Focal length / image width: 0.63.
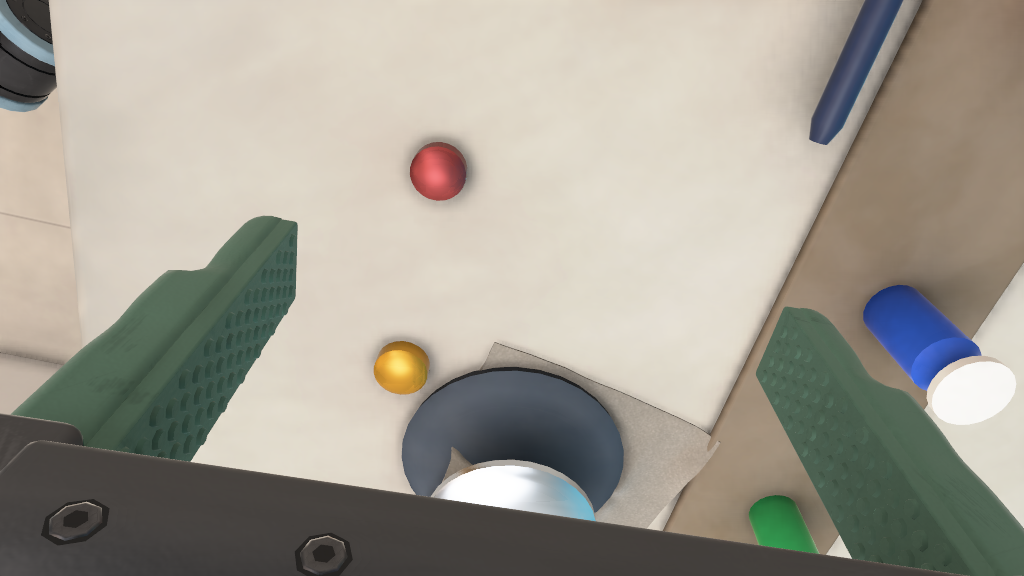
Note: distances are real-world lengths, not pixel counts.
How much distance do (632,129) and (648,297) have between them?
0.108m

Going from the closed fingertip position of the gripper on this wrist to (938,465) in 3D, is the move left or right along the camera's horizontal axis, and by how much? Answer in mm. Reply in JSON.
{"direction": "right", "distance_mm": 62}

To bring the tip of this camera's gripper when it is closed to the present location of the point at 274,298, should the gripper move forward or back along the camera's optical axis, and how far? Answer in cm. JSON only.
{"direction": "back", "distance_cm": 1.9}

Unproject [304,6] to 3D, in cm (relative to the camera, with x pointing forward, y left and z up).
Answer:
(34.0, 10.7, 14.6)

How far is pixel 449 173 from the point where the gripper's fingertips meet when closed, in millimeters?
230

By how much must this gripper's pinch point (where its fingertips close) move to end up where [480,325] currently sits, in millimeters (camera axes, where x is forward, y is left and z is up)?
(277, 27, -21)

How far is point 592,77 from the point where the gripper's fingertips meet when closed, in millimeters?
235

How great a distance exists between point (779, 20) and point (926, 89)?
0.087m

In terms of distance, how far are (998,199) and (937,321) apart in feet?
0.264

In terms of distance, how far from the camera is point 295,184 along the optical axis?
0.387 metres

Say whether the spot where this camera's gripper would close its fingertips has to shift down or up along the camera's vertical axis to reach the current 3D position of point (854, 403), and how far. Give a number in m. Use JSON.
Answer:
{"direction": "down", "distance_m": 0.018}

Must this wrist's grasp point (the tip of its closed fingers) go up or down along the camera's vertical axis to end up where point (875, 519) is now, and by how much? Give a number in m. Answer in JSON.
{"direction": "down", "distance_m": 0.035}

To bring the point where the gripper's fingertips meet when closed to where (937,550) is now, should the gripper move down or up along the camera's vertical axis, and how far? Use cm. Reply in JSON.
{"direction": "down", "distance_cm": 3.4}

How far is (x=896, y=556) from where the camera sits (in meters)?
0.102

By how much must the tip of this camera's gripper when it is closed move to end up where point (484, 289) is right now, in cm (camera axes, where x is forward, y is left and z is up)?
(26.4, 2.4, 0.2)

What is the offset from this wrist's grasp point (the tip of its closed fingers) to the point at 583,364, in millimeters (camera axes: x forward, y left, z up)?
(289, -42, -48)

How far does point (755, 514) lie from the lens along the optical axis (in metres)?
0.481

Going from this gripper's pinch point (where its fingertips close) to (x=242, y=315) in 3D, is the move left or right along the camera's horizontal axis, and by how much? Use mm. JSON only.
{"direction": "left", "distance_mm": 54}

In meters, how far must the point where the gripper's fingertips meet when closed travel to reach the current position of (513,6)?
0.237

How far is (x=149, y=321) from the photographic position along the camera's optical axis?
4.02 inches
